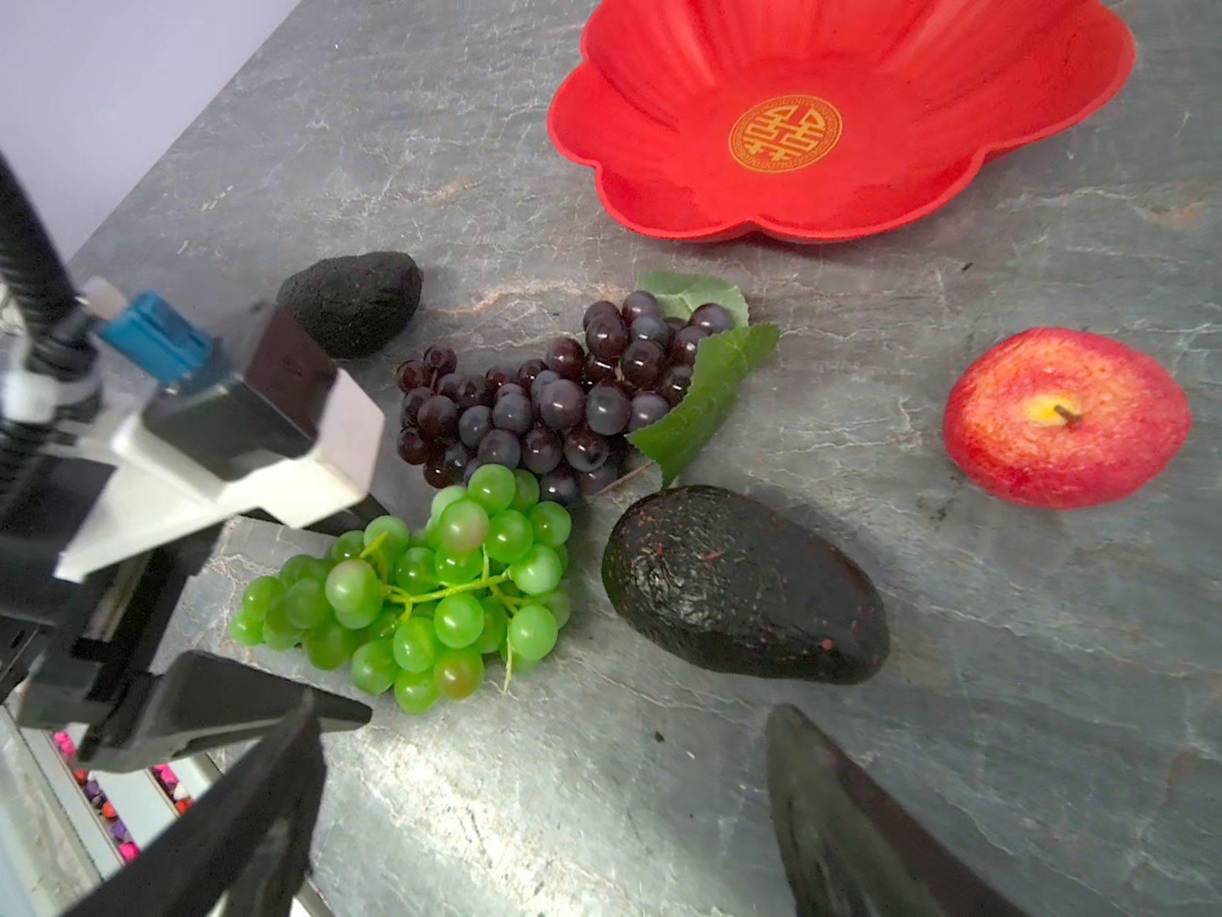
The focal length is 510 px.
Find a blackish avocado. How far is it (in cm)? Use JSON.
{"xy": [725, 584], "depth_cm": 15.9}
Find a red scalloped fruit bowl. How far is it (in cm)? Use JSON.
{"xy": [791, 119], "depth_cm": 29.9}
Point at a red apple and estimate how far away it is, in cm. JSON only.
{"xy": [1066, 422], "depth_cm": 15.6}
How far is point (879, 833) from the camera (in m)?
0.065
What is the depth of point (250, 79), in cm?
58.0
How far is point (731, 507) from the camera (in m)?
0.170
